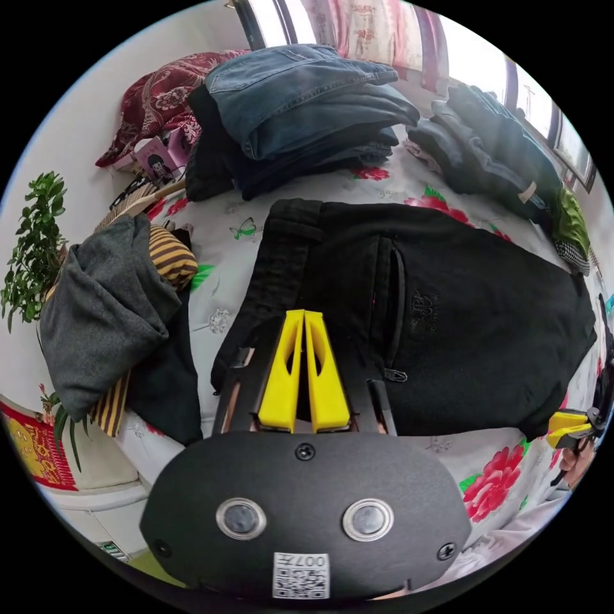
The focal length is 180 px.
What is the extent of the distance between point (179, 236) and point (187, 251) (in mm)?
93

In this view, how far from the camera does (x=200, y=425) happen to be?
185 mm

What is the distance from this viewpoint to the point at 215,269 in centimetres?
28.3

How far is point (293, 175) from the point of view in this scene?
320mm

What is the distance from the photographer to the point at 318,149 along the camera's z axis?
26.7cm

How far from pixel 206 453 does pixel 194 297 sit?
28.5cm

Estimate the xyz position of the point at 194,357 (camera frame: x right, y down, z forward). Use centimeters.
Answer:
(-17.1, 6.7, 23.0)

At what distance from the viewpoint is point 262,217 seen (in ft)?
1.034

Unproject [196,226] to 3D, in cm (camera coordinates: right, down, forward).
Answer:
(-26.2, -20.0, 34.2)

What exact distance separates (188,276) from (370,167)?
47.3 centimetres

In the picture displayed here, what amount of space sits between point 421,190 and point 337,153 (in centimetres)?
20.7

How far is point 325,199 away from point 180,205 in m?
0.443

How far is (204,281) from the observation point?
0.907ft

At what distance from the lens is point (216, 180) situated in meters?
0.333

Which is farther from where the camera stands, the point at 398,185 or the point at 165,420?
the point at 398,185

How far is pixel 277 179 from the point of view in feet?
0.992

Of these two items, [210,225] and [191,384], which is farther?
[210,225]

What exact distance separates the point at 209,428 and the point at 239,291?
204 millimetres

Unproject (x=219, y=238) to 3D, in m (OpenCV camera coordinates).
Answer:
(-0.178, -0.146, 0.311)

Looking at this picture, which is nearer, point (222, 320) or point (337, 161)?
point (222, 320)

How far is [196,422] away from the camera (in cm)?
17.9
